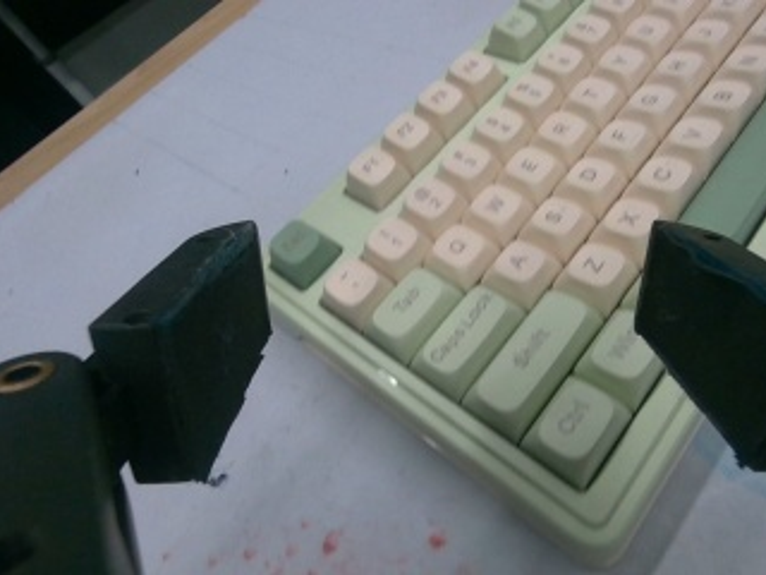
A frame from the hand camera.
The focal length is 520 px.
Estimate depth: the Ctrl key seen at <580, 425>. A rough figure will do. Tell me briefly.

Somewhere near 5 inches.

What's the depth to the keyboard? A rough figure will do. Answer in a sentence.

That's 7 inches.

